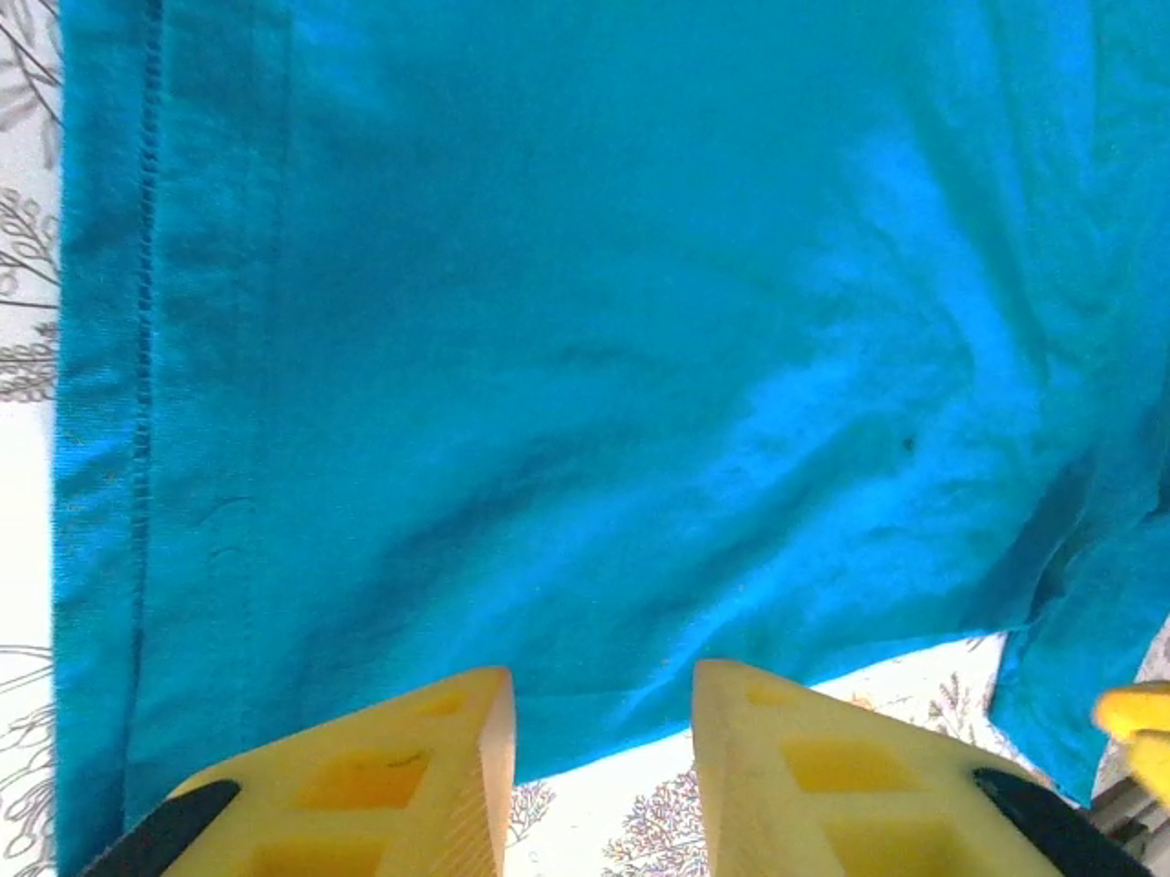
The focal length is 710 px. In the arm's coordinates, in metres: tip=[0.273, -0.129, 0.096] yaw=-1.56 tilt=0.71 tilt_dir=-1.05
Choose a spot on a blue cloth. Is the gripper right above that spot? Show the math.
Blue cloth: pixel (587, 346)
Going straight down, the gripper lands at: (387, 561)
Offset right in the image ≈ 0.054 m
Offset up in the image ≈ 0.046 m
Image right, in the arm's axes = (cos(yaw), sin(yaw)) = (cos(-1.56), sin(-1.56)) = (0.011, -1.000)
Image up, in the arm's axes = (-sin(yaw), cos(yaw)) = (1.000, 0.011)
Move = offset right × image right + offset up × image up = 0.054 × (0.011, -1.000) + 0.046 × (1.000, 0.011) = (0.047, -0.053) m
Target = tip + move = (0.273, -0.129) + (0.047, -0.053) = (0.320, -0.182) m
Length of the move = √(0.047² + (-0.053)²) = 0.071 m
Lined up (within 0.02 m)? 0.071 ≥ 0.02, so no
